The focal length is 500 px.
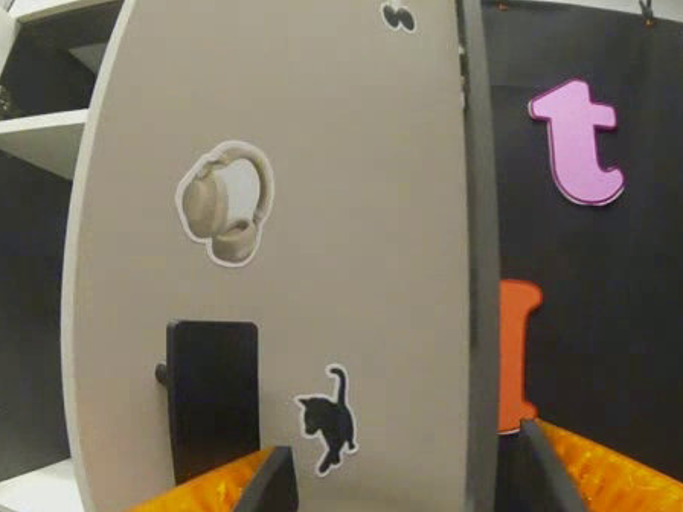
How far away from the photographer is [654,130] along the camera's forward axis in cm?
81.0

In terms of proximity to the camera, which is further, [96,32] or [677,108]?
[677,108]

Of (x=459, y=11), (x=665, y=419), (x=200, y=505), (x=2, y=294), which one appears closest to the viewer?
(x=200, y=505)

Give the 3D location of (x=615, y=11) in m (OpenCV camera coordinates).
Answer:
(0.635, -0.653, 0.879)

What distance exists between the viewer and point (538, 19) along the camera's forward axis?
90.8cm

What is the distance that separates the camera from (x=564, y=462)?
4.38 inches

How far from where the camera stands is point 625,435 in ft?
2.41

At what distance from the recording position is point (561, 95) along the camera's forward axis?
86.3 centimetres

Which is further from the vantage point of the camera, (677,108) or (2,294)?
(677,108)

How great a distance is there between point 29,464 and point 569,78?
3.938ft

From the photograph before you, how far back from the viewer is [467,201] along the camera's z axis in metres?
0.33

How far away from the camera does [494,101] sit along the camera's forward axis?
35.03 inches

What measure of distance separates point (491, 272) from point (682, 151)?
78.6 cm

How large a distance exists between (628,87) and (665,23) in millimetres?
278

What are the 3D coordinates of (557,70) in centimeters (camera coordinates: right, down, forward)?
(44.5, -43.7, 87.7)

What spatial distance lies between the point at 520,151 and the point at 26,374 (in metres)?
0.91

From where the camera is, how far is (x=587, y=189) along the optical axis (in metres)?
0.82
